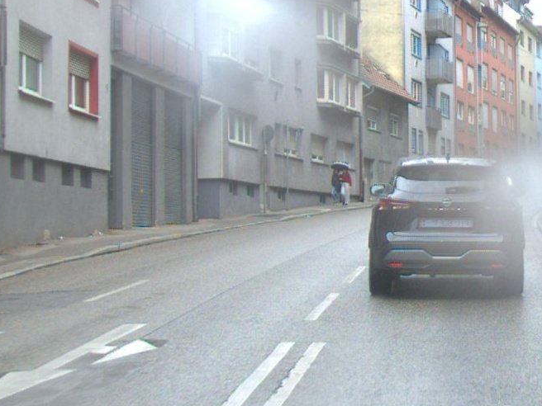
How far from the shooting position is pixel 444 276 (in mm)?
14596

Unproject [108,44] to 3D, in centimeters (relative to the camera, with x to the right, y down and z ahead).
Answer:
(-406, -384, 3471)

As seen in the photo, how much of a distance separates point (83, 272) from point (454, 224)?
34.4 ft

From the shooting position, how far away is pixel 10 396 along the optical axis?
9546 millimetres

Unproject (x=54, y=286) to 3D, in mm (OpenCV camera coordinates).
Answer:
(-3106, 1155, 20289)

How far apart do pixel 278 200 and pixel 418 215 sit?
39.5 meters

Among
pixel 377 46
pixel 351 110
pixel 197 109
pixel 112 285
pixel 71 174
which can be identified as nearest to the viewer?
pixel 112 285

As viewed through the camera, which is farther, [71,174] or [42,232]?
[71,174]

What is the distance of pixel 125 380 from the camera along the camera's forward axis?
10.2 metres

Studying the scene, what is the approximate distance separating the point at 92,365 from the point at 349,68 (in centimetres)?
5397

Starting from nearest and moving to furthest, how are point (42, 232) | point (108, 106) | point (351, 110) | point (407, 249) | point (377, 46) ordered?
1. point (407, 249)
2. point (42, 232)
3. point (108, 106)
4. point (351, 110)
5. point (377, 46)

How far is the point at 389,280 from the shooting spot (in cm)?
1469

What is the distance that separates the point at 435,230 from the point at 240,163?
3387cm

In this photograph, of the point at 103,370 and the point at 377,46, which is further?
the point at 377,46

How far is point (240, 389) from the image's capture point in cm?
972

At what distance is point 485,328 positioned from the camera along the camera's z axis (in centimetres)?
1335

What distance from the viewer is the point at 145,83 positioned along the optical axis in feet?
125

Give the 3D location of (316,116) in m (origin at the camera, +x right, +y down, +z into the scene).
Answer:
(2.00, -3.63, 59.22)

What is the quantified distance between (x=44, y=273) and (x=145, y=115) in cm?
1522

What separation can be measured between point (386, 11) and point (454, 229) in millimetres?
61971

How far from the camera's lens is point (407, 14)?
247 feet

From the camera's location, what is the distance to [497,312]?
1448 cm

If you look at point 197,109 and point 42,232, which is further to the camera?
point 197,109
